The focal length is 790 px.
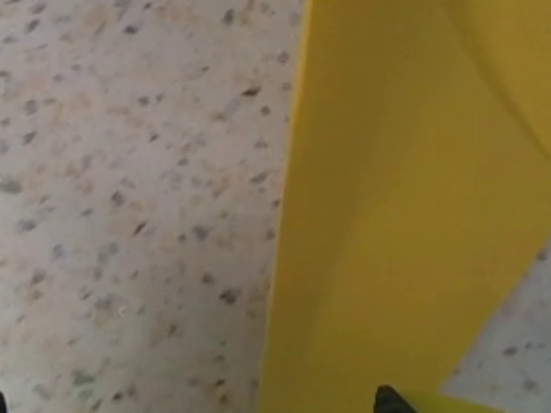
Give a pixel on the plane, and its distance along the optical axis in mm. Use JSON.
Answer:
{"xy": [420, 152], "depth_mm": 139}

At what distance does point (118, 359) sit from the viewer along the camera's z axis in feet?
0.468

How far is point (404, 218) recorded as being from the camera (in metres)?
0.140

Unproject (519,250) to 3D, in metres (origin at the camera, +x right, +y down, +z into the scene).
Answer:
(0.043, 0.008, 0.149)

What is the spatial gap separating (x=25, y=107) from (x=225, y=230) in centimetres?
4.5

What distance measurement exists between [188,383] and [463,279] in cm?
5.2

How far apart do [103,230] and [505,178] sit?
73 millimetres

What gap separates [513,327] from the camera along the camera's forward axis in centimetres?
14.9

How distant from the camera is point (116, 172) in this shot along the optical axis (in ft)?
0.478

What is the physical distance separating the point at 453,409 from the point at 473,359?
63mm

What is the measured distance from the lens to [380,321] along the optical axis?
5.58 inches

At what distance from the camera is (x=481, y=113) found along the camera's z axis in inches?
5.70

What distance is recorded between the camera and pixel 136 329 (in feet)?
0.470

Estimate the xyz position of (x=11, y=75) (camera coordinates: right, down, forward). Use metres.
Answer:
(-0.051, -0.025, 0.146)

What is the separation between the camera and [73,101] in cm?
14.6
